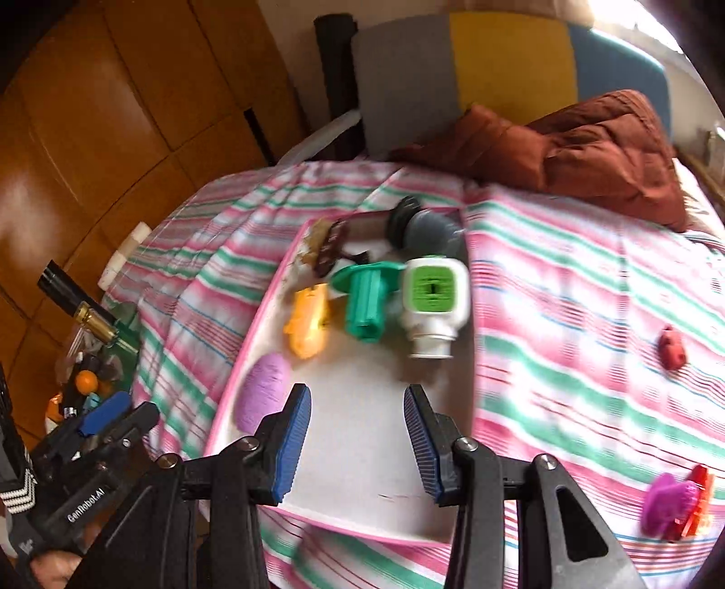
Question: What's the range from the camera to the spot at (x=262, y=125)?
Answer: The spot at (x=262, y=125) sits about 40.0 inches away.

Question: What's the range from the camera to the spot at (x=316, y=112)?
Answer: The spot at (x=316, y=112) sits about 45.7 inches away.

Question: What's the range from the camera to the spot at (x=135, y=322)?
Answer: The spot at (x=135, y=322) sits about 15.6 inches away.

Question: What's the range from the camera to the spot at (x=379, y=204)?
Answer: The spot at (x=379, y=204) sits about 14.1 inches away.

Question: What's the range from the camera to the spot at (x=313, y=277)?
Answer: The spot at (x=313, y=277) sits about 12.0 inches away.

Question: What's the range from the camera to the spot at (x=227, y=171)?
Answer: The spot at (x=227, y=171) sits about 38.3 inches away.

